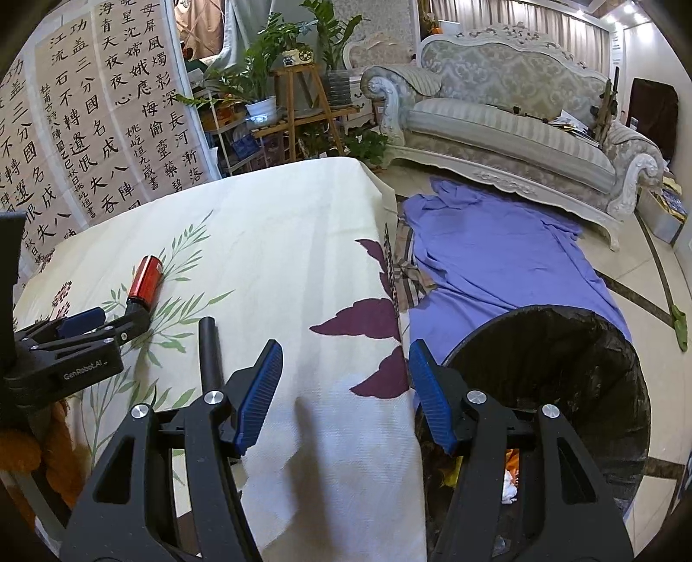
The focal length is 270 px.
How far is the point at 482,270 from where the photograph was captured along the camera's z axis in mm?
963

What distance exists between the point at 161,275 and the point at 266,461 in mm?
193

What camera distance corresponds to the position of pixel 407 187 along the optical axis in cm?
144.5

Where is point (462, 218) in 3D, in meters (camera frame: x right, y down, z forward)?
(0.568, -0.300, 1.194)

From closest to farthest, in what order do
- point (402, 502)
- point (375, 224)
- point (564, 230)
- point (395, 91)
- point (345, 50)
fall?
1. point (402, 502)
2. point (375, 224)
3. point (564, 230)
4. point (395, 91)
5. point (345, 50)

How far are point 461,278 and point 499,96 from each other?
144.7 centimetres

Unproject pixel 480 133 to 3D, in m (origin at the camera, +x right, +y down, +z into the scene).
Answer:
(0.696, -0.759, 1.114)

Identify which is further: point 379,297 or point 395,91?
point 395,91

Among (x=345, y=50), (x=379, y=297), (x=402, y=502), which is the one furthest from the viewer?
(x=345, y=50)

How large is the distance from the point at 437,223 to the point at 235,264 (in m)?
1.14

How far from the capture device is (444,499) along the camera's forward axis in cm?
19.2

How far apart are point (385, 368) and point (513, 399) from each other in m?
0.26

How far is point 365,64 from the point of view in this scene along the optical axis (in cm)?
228.0

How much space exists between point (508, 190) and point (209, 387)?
1.58 meters

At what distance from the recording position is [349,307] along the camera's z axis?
16.0cm

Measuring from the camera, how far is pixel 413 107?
1266 millimetres

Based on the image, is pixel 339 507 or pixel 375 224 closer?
pixel 339 507

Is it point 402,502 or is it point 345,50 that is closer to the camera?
point 402,502

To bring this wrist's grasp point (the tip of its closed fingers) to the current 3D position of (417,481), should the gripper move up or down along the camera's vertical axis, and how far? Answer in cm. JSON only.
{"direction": "down", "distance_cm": 5.3}

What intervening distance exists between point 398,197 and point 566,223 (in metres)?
0.99

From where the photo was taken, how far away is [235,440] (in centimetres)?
6.1

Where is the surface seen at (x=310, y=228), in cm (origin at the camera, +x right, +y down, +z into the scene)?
(-3.0, -4.3, 22.1)

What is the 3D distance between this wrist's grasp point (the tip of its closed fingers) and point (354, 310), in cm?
3.4

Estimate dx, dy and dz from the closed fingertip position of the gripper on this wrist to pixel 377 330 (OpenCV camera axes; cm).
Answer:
(1.6, -0.8, 1.7)

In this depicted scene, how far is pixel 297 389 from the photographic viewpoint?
12.7cm

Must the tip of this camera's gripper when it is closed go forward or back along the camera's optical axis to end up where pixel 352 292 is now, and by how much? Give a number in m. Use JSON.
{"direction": "forward", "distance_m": 0.038}

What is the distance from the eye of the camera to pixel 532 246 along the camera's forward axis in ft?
3.35
